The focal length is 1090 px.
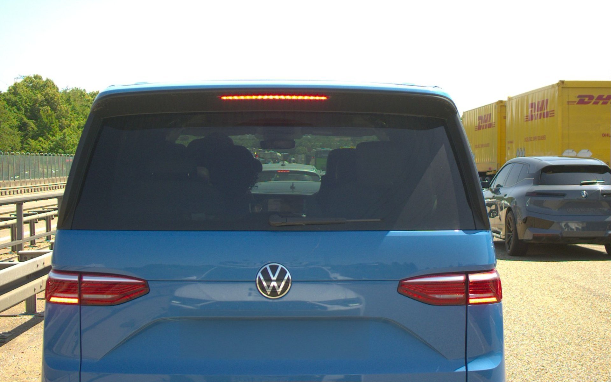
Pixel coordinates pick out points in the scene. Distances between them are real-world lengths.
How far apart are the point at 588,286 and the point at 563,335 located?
4.18m

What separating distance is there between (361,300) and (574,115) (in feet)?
96.1

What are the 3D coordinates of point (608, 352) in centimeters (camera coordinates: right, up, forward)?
(254, -137, 907)

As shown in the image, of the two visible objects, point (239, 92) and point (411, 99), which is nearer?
point (411, 99)

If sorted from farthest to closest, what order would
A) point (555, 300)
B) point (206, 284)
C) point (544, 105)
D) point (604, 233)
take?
1. point (544, 105)
2. point (604, 233)
3. point (555, 300)
4. point (206, 284)

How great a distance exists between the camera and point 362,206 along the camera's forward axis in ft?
13.4

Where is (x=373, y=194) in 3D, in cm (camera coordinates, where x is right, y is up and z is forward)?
(27, -3, 414)

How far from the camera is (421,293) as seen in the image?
4015 millimetres

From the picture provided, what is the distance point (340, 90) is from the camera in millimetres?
4479

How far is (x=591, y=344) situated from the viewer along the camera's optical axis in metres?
9.39

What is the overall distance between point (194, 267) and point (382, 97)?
95 centimetres

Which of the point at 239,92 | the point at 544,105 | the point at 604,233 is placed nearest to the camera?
the point at 239,92

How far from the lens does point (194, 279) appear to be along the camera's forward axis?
4.03 meters

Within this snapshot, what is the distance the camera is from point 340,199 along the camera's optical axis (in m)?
4.16

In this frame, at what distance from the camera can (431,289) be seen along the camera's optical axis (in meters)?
4.08

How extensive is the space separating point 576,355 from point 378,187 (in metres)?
5.28

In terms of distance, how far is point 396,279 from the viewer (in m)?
4.02

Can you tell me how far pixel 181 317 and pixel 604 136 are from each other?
2968 cm

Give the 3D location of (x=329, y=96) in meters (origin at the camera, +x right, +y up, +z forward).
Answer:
(0.10, 0.33, 4.05)

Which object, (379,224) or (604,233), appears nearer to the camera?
(379,224)

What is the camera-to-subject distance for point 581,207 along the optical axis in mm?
17438

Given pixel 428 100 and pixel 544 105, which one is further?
pixel 544 105

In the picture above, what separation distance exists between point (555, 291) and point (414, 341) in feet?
32.2
